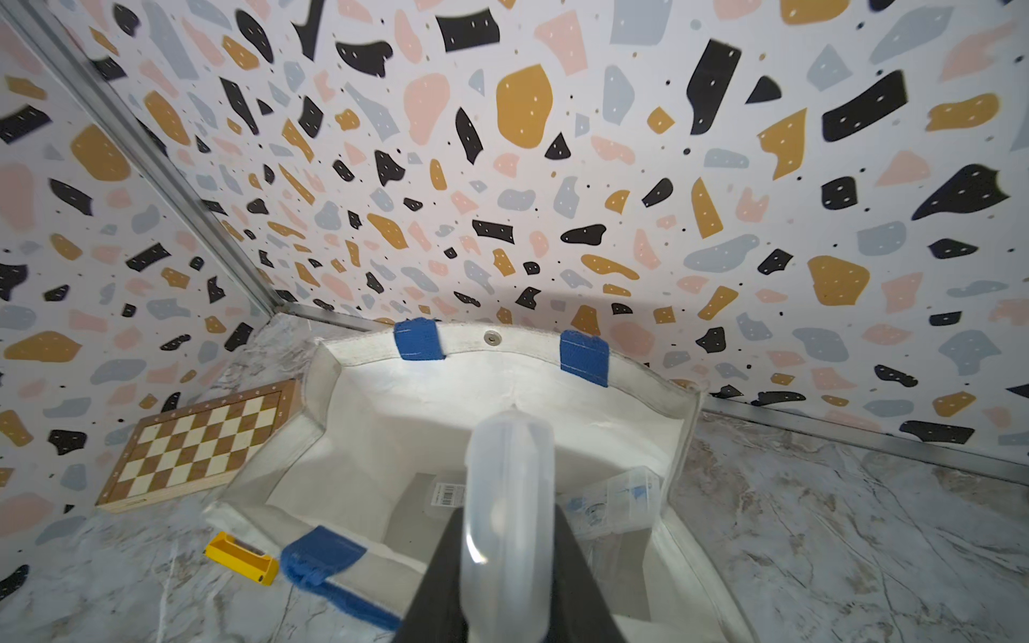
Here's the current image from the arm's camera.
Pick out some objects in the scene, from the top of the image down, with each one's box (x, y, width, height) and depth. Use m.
1. wooden chessboard: [96, 380, 204, 133], 0.497 m
2. clear plastic bottle: [460, 410, 95, 233], 0.073 m
3. yellow plastic part: [204, 532, 75, 54], 0.421 m

